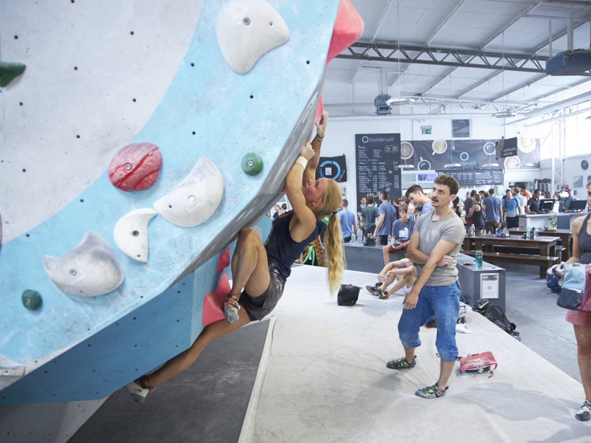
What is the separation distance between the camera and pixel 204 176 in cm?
159

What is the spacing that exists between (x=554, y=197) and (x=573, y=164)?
4.66 metres

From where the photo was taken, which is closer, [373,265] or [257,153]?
[257,153]

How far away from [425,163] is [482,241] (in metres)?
8.61

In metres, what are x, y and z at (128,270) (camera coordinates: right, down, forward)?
(-0.64, 0.19, 1.57)

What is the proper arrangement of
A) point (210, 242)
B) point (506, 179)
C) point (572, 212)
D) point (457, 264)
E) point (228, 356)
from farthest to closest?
point (506, 179)
point (572, 212)
point (457, 264)
point (228, 356)
point (210, 242)

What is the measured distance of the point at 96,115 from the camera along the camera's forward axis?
1.60 m

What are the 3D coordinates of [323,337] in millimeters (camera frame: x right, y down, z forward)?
(315, 1305, 4568)

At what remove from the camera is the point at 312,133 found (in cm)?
243

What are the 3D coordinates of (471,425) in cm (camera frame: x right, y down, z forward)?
(121, 140, 277)

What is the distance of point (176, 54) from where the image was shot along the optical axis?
1592 mm

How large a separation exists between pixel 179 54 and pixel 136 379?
5.26 ft

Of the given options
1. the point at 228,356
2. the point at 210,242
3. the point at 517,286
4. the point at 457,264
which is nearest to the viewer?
the point at 210,242

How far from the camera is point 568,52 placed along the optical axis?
8138mm

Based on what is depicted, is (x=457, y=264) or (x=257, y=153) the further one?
(x=457, y=264)

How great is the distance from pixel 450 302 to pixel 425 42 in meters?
9.77

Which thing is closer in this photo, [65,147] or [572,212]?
[65,147]

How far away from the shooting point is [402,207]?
726cm

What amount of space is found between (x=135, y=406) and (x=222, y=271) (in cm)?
158

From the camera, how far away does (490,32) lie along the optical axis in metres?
10.2

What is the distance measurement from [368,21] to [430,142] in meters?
8.74

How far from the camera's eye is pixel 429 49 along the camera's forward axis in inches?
426

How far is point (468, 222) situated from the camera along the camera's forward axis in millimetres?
10443
